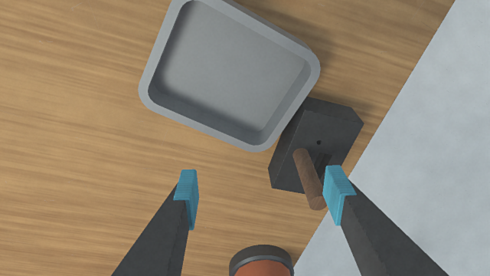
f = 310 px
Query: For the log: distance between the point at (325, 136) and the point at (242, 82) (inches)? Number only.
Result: 3.6
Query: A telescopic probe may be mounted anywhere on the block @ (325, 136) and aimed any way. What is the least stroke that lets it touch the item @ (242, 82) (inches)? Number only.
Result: 0.2
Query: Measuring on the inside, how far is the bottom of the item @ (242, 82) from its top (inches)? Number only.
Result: 1.0
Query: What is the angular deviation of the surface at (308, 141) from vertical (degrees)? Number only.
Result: 90
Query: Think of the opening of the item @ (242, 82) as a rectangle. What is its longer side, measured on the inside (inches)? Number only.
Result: 4.5
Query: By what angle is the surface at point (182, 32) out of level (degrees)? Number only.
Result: 0
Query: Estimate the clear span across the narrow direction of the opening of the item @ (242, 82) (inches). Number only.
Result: 3.6
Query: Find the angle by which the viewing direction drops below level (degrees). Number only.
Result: 58
